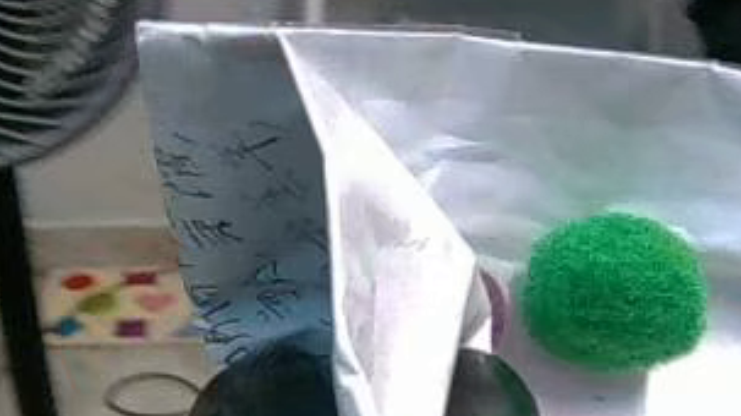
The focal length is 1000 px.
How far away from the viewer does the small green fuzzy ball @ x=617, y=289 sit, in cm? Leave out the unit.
10.7

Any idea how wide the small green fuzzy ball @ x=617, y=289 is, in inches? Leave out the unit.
0.8

